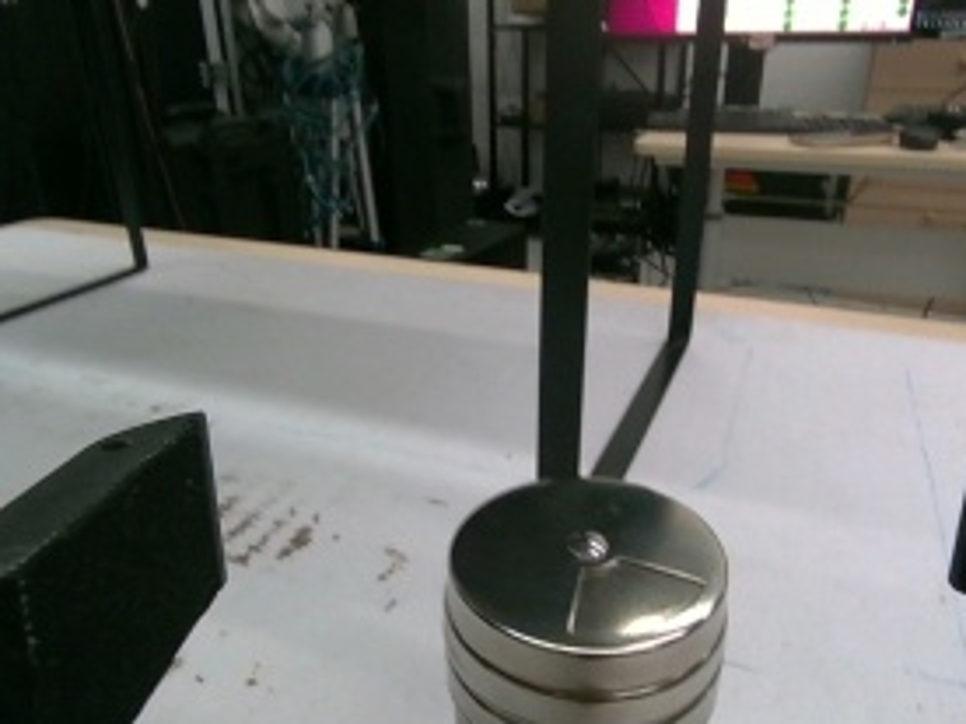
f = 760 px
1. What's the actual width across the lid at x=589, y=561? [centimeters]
3.7 cm
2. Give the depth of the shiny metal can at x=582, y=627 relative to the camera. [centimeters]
9.7 cm
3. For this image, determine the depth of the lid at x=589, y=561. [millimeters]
107 mm
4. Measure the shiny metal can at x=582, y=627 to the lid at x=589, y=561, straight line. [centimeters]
1.2 cm
